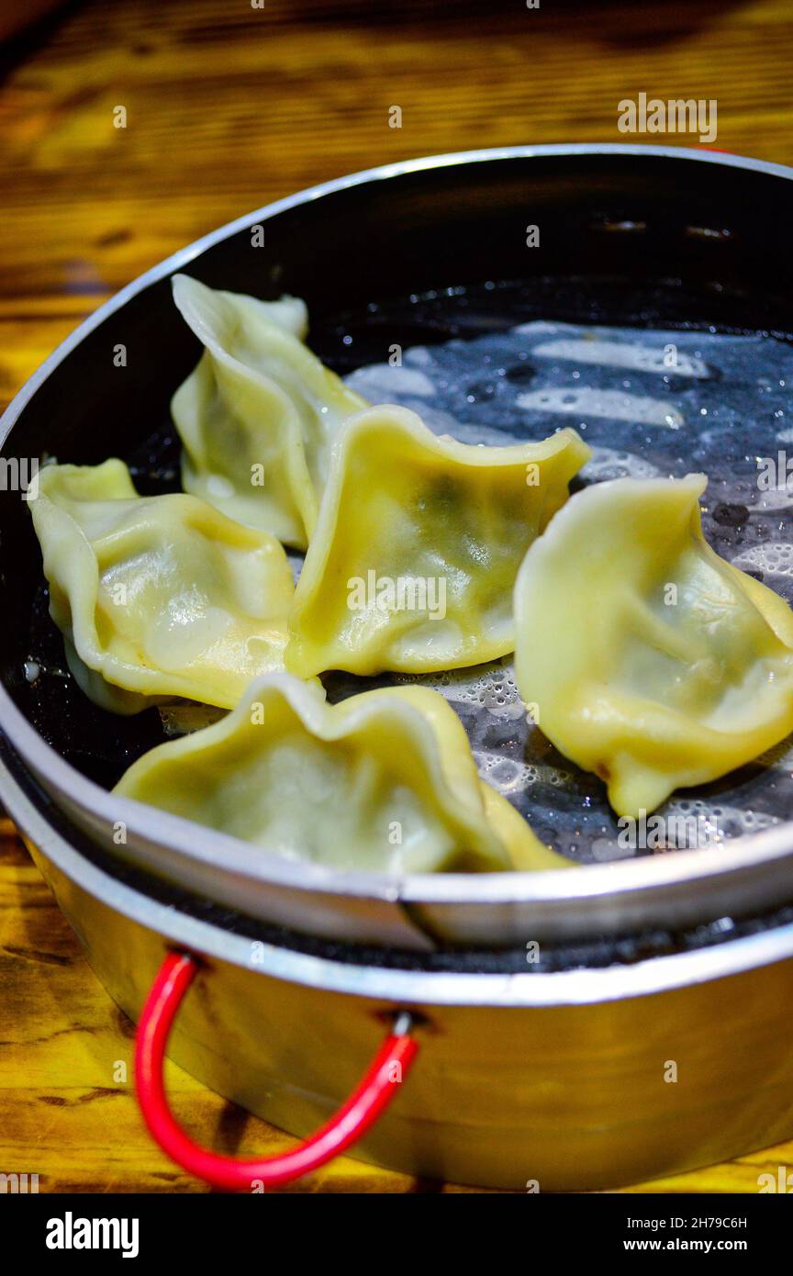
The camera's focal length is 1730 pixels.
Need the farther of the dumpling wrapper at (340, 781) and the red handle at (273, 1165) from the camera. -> the dumpling wrapper
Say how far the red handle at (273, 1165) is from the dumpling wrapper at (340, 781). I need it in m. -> 0.085 m
